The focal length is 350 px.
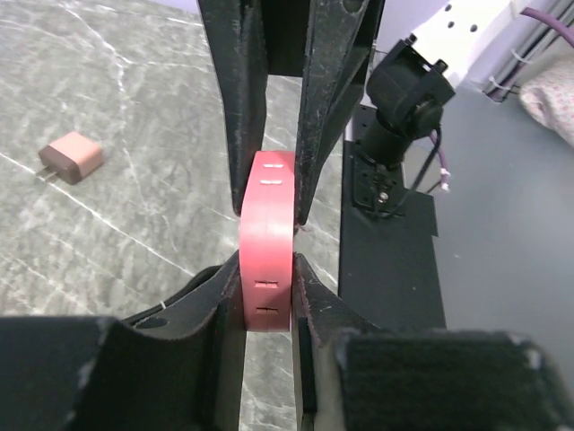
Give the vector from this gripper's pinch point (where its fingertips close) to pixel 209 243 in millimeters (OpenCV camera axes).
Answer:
(-73, 9, 213)

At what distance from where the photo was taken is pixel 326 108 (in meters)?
0.119

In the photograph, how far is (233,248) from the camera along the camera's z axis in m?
0.365

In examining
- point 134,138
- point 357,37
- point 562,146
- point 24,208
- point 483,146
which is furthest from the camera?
point 562,146

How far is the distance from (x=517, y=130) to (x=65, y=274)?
70.6cm

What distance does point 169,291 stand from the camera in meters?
0.326

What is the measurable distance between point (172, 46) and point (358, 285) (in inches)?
17.86

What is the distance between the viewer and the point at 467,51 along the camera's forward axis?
13.48 inches

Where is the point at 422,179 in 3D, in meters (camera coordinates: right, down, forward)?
(0.190, -0.053, 0.485)

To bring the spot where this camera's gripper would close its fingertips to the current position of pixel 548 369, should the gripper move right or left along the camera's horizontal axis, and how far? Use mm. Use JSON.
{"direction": "right", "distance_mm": 31}

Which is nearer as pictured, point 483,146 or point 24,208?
point 24,208

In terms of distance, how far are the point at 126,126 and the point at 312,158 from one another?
376 mm

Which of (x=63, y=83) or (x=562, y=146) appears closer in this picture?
(x=63, y=83)

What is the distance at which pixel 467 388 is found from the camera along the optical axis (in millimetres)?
30

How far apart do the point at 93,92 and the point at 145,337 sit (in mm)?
506

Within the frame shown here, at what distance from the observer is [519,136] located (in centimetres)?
60.3

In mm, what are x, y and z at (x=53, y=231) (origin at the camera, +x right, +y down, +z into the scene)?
(-223, 13, 333)

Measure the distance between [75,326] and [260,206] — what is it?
80 mm

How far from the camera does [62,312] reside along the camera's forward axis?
295mm

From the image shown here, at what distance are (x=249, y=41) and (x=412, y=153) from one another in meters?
0.447

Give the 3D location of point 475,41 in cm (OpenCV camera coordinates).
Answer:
(18.4, -17.1, 33.7)

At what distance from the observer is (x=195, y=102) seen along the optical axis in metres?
0.477

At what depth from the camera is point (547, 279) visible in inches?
16.96

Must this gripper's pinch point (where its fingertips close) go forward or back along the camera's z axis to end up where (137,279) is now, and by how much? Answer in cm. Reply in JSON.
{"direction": "forward", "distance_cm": 17.6}

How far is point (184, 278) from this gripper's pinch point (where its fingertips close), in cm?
21.1

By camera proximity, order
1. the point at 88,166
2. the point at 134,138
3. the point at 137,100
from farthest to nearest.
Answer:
the point at 137,100 > the point at 134,138 > the point at 88,166

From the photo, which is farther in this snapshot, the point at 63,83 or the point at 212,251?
the point at 63,83
